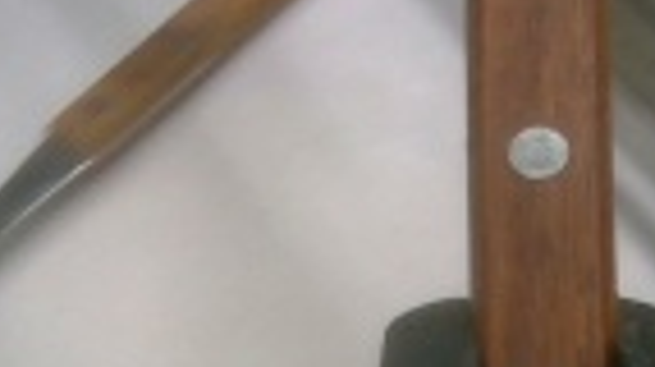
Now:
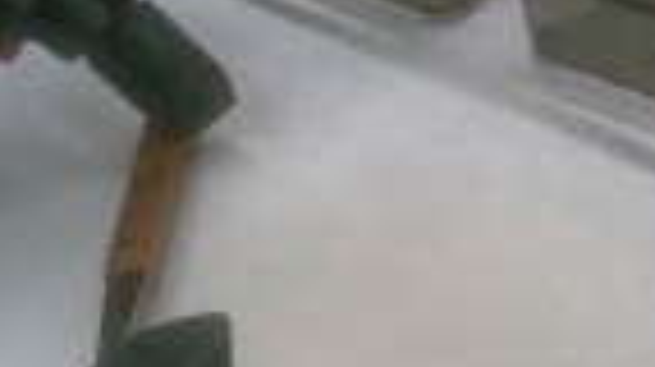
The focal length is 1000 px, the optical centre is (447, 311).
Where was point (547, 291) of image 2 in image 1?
[415, 285]
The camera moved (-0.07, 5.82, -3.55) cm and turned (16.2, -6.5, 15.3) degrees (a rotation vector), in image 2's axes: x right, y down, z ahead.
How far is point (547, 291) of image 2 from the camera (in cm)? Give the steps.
In image 1: (415, 285)
Lens distortion: small
With the camera's turn undone = (415, 285) rotated by (-16.2, 6.5, -15.3) degrees = (562, 565)
Disparity in y = 565 - 291 = 274 px
Pixels from centre = 565 - 311 = 254 px
Depth = (focal length * move down - pixels from centre * move ahead) / disparity = (1000 * 5.82 - 254 * (-3.55)) / 274 = (5820 - (-901.7)) / 274 = 6721.7 / 274 = 24.5 cm
